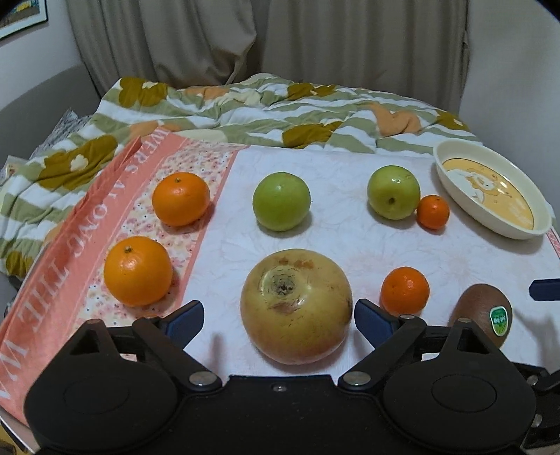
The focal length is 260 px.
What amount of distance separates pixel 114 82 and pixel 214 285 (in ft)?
5.369

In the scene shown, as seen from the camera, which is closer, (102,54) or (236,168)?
(236,168)

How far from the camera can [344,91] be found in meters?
0.993

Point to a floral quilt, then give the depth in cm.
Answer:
[245,109], 81.8 cm

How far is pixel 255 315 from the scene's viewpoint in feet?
0.415

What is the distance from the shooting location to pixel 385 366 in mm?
66

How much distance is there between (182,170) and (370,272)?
0.263 meters

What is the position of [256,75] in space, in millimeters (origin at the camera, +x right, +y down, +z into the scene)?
(-122, -864, 1133)

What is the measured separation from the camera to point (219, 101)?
34.41 inches

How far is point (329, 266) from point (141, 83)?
1175 mm

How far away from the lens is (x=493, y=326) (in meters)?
0.128

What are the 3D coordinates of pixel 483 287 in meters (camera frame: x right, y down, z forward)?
(0.154, 0.033, 0.152)

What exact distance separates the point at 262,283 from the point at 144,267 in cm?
10.1

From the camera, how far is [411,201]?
0.223 meters

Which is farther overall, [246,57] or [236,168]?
[246,57]

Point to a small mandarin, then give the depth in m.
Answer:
(432, 212), 0.224 m

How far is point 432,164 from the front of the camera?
0.319 meters

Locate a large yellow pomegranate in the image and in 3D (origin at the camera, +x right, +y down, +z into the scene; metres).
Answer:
(296, 305), at (0.008, 0.029, 0.122)

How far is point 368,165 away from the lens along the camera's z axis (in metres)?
0.313

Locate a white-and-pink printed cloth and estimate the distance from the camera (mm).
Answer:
(350,238), 236 mm
